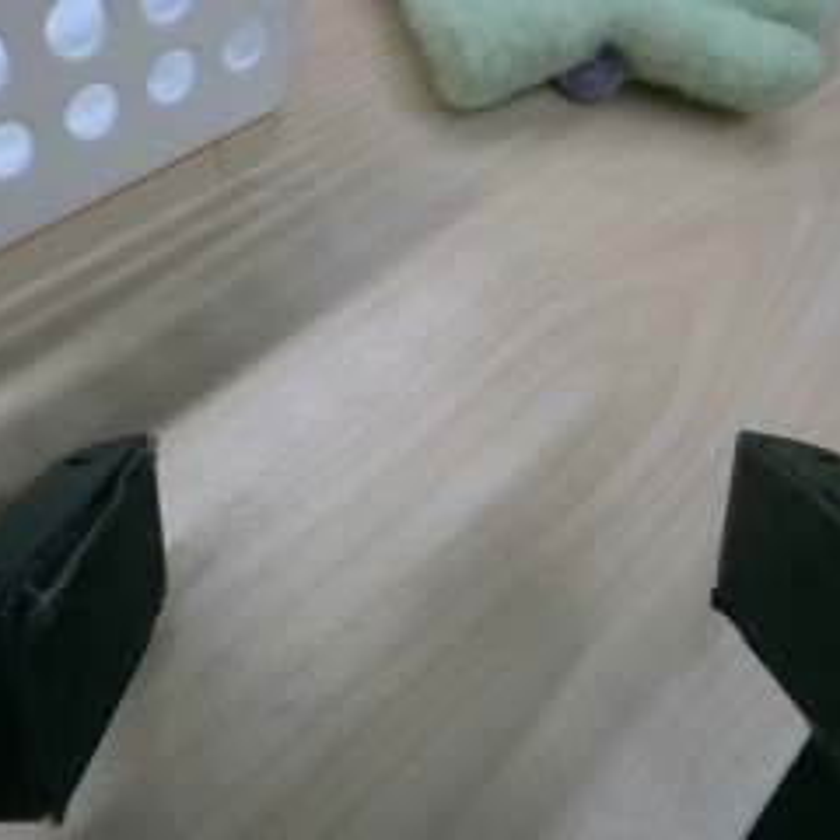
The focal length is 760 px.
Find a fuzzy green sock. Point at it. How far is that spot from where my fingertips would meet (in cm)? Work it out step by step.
Where the fingertips would meet: at (450, 470), depth ≈ 11.4 cm
Fuzzy green sock: at (733, 50), depth ≈ 16.2 cm
Forward = object depth − fingertip depth = 16.2 − 11.4 = 4.8 cm
Right of the fingertips ≈ 6.5 cm
Down from the fingertips ≈ -8.7 cm
Straight-line distance = √(forward² + right² + down²) = √(4.8² + 6.5² + (-8.7)²) = 11.9 cm
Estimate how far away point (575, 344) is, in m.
0.142
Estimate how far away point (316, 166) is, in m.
0.151
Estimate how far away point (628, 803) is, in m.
0.107
